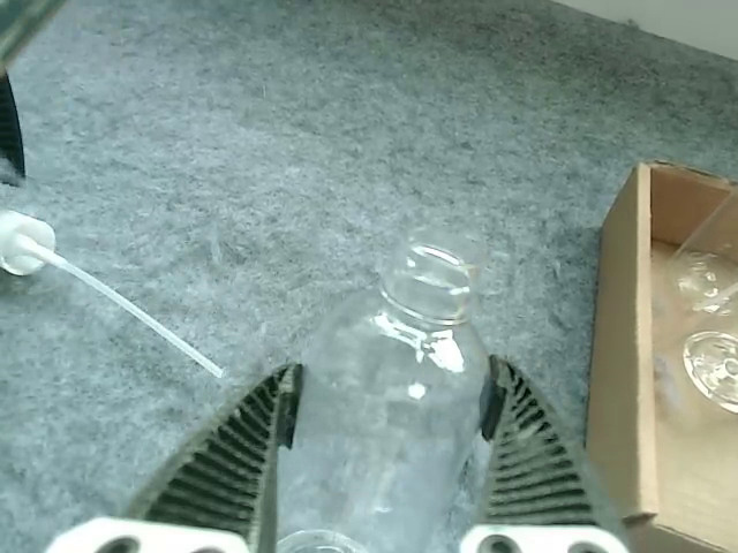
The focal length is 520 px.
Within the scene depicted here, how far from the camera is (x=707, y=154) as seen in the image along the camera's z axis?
0.30m

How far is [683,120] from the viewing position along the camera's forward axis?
1.045 feet

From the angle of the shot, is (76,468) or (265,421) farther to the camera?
(76,468)

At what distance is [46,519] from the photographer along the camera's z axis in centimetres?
16.4

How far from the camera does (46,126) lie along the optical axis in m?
0.26

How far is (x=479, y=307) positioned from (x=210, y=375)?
113 mm

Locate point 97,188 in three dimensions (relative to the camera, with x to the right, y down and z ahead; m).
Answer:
(-0.132, -0.041, 0.242)

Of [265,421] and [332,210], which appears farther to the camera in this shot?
[332,210]

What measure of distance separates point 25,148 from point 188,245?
103 mm

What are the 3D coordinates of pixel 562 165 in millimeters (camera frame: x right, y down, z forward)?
(98, -61, 285)

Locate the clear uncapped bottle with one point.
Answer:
[394, 416]

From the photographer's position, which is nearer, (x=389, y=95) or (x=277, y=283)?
(x=277, y=283)

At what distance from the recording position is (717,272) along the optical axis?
0.24m

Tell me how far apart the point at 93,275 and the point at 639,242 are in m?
0.22

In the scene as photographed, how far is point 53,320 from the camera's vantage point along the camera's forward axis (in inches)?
7.93

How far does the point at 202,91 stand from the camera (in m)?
0.29

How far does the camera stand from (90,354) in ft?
0.64

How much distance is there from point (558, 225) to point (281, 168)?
14.1 centimetres
